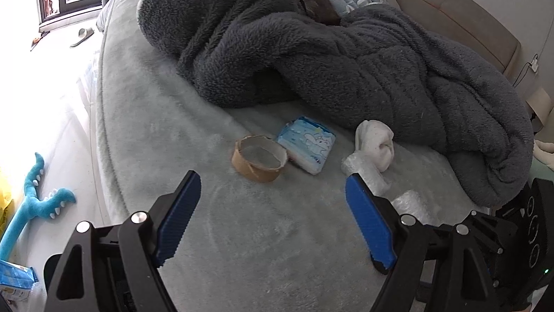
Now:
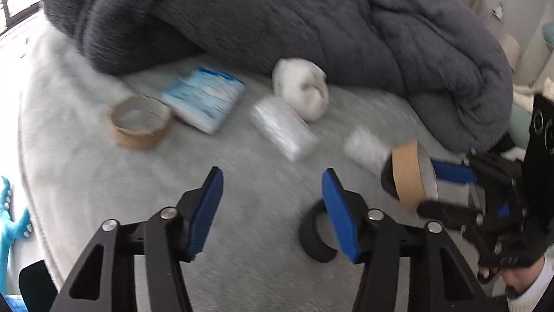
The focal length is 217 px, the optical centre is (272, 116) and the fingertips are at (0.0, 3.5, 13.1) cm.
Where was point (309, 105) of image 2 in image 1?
[383, 160]
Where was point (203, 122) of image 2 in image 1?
[312, 165]
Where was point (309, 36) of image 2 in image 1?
[385, 101]
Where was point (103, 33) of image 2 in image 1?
[227, 71]
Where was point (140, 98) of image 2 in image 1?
[263, 138]
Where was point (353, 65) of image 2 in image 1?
[412, 127]
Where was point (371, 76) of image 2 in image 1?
[425, 137]
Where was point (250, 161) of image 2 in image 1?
[340, 199]
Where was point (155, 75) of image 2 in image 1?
[260, 115]
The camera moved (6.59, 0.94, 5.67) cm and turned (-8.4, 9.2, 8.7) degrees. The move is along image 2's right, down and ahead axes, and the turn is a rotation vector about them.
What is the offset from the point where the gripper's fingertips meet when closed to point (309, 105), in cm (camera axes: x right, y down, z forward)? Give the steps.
Match in image 1: (383, 160)
Lens distortion: too large to triangulate
Depth ≈ 21.1 cm
Right of the camera = (x − centre x) × depth / focal length = (309 − 272) × 21.1 / 217 = 3.6 cm
Down from the camera = (y − centre y) × depth / focal length = (105 − 116) × 21.1 / 217 = -1.1 cm
From the fingertips = (right, down, depth) − fingertips = (3.6, -1.1, 21.1) − (0.0, 3.5, 13.1) = (3.6, -4.6, 8.0) cm
Is that point where the fingertips would close? no
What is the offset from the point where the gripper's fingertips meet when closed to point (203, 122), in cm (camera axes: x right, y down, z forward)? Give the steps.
Match in image 1: (312, 165)
Lens distortion: small
Corrected for the turn = (312, 165) rotated by (8.4, -9.2, -8.7) degrees = (281, 128)
Disparity in x = 281 − 203 = 78 px
Pixels from centre = 281 − 272 = 9 px
Depth = (focal length × move right − pixels from centre × move ahead) / disparity = (217 × 6.59 − 9 × 5.67) / 78 = (1430.03 − 51.03) / 78 = 1379 / 78 = 17.7 cm
Right of the camera ≈ -5.9 cm
Down from the camera ≈ 0.5 cm
From the fingertips = (right, down, depth) − fingertips = (-5.9, 0.5, 17.7) − (0.0, 3.5, 13.1) = (-5.9, -3.0, 4.6) cm
Is that point where the fingertips would close? no
